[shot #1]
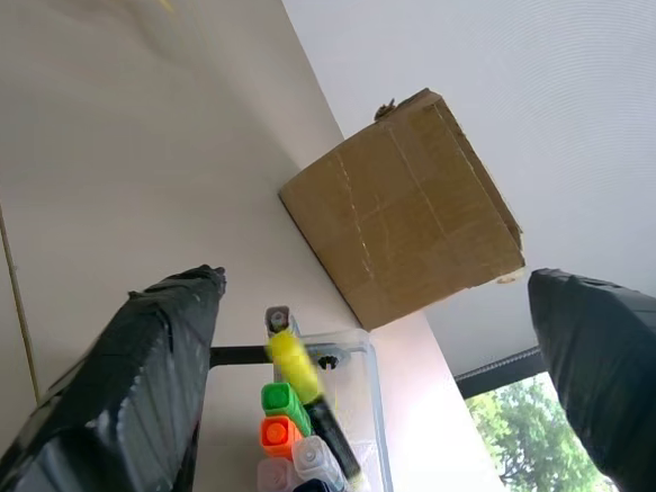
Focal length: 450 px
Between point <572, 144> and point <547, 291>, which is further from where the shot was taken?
Point <572, 144>
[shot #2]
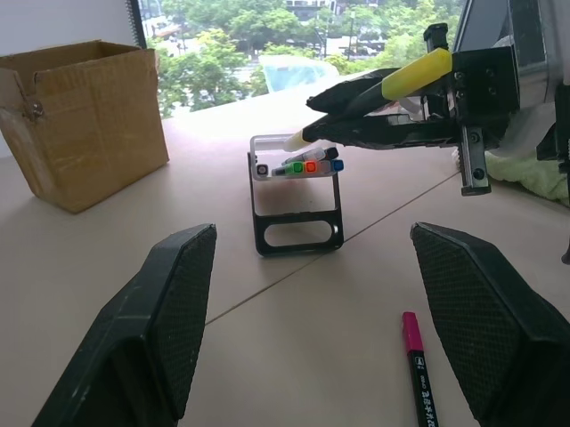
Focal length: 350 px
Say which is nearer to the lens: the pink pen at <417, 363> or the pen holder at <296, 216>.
The pink pen
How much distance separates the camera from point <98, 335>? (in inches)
Approximately 2.3 inches
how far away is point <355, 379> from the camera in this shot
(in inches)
Approximately 8.6 inches
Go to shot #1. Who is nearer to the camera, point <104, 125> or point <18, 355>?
Point <18, 355>
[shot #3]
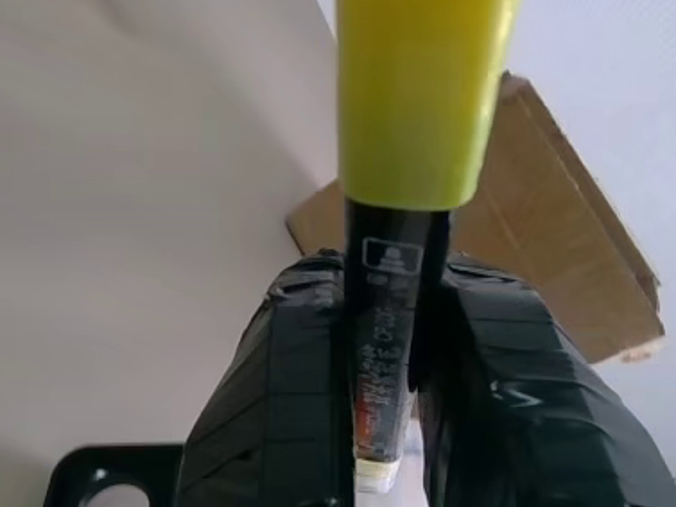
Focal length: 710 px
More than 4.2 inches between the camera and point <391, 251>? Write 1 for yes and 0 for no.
0
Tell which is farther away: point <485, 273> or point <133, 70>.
Point <133, 70>
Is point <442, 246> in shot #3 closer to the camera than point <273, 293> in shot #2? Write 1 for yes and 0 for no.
1
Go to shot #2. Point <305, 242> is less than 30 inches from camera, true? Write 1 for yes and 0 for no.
1
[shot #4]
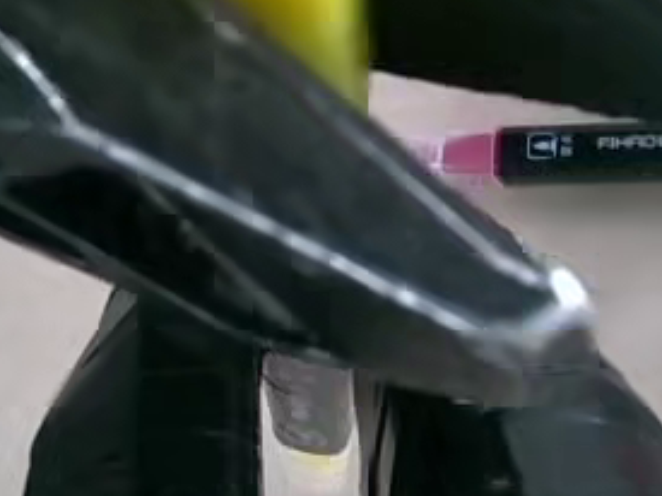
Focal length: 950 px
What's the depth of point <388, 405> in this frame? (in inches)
Approximately 3.0 inches
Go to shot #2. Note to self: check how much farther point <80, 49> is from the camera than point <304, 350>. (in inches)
Approximately 6.3 inches
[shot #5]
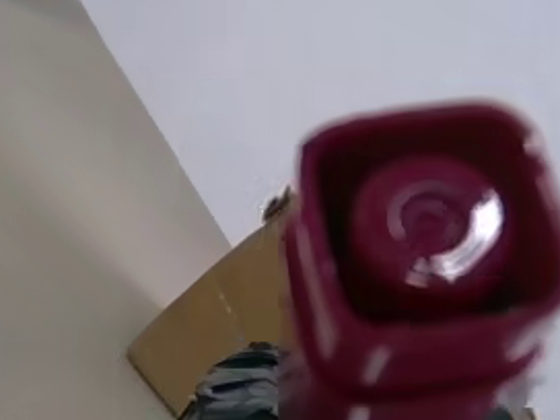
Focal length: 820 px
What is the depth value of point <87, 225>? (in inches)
Approximately 18.3 inches
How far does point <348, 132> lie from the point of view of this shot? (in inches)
Approximately 2.4 inches
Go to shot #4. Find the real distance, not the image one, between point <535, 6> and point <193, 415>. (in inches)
Approximately 1.4 inches
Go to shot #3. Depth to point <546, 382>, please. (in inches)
Approximately 2.6 inches
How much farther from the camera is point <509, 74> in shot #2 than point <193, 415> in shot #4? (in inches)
4.1 inches
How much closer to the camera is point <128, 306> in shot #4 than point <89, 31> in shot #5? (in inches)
27.0 inches
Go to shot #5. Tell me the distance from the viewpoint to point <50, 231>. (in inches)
Approximately 16.7 inches
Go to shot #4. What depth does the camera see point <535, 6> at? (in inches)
Approximately 2.3 inches
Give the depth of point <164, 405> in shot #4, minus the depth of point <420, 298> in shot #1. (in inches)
-11.2 inches
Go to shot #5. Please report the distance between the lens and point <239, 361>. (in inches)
Approximately 3.3 inches
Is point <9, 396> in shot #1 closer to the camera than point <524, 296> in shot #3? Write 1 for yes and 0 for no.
0
